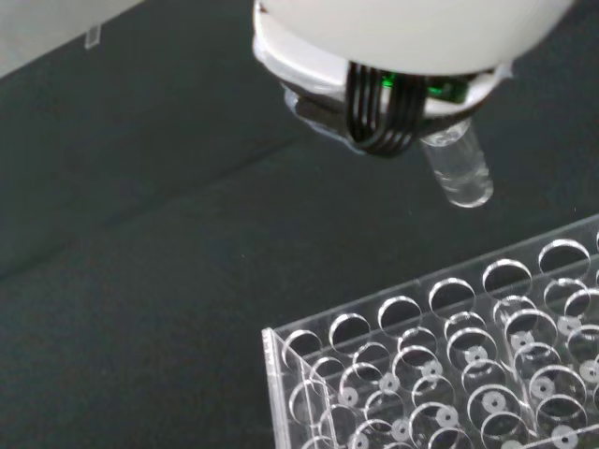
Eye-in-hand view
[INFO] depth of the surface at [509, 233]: 33.1 cm
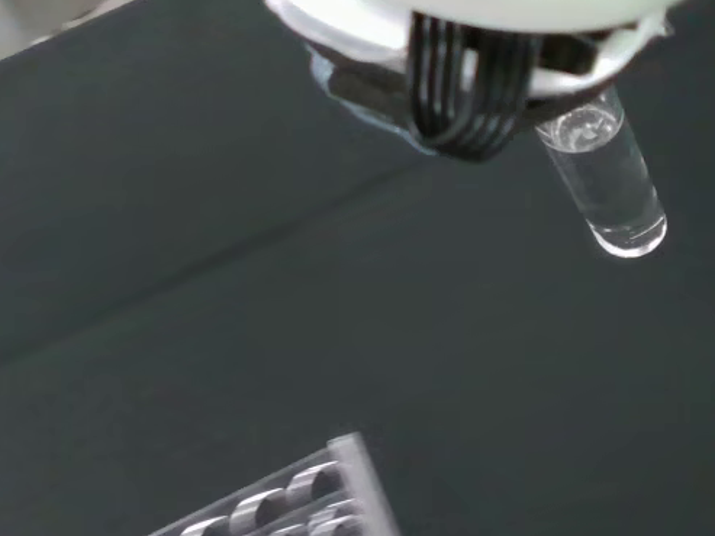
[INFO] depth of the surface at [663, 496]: 39.0 cm
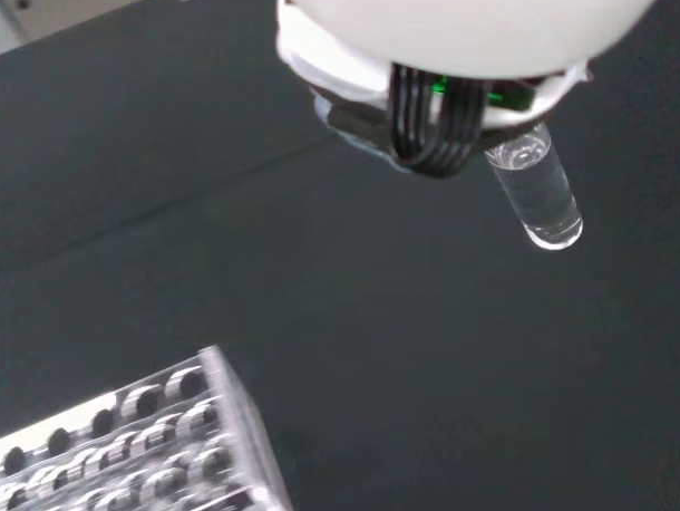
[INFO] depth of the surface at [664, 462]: 35.6 cm
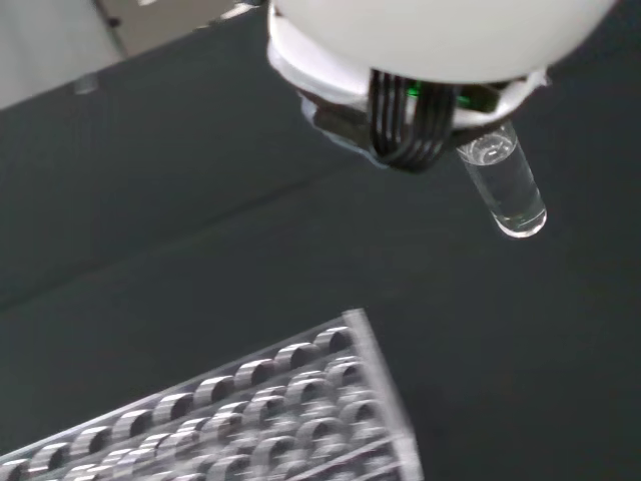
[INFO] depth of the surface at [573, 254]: 44.1 cm
